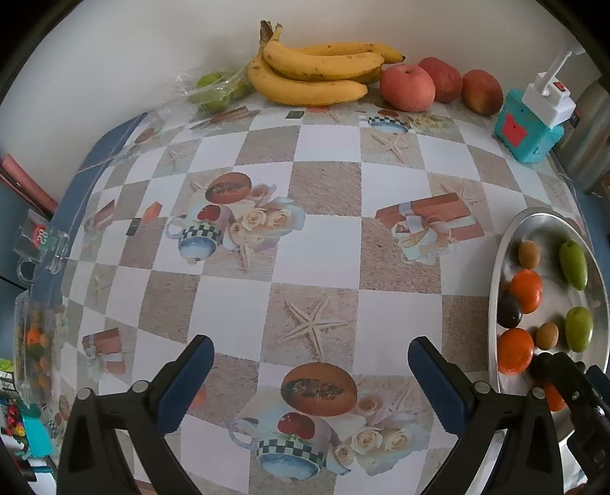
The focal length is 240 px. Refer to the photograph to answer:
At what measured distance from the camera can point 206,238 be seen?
0.668ft

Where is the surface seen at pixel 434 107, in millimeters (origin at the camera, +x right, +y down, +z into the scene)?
(179, -230, 240)

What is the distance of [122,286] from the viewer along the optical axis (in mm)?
200

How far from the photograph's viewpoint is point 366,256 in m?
0.18

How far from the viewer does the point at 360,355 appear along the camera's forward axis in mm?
154

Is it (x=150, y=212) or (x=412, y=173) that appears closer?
(x=412, y=173)

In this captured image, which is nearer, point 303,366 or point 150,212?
point 303,366

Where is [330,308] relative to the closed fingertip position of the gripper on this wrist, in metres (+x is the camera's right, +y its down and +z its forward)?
(0.016, -0.005, 0.038)

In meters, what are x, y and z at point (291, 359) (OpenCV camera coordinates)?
(-0.013, 0.065, 0.159)

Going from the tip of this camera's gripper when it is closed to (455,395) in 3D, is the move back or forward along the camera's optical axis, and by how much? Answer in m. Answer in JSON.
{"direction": "back", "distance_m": 0.069}

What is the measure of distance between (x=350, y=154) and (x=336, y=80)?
0.413 feet

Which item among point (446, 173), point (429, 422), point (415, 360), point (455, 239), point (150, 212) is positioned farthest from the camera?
point (150, 212)

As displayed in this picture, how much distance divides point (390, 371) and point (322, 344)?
53 millimetres

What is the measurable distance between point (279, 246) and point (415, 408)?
166 mm

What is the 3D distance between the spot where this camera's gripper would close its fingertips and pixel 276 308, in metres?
0.05

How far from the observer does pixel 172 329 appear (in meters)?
0.18

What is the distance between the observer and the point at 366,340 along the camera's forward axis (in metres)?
0.16

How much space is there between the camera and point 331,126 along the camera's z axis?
0.23 metres

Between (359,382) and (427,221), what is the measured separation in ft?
0.47

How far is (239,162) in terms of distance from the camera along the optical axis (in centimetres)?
23.0

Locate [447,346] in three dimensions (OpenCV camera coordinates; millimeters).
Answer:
(103, 59, 147)

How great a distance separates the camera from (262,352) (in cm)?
16.3

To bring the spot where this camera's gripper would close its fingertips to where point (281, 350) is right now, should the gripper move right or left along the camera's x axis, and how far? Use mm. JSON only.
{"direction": "left", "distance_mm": 20}

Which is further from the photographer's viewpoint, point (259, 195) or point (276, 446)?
point (259, 195)

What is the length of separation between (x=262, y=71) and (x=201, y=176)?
0.18m

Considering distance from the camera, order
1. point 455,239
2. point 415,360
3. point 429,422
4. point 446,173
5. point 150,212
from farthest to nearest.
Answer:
point 150,212 → point 446,173 → point 455,239 → point 429,422 → point 415,360

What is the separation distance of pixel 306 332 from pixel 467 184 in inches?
8.40
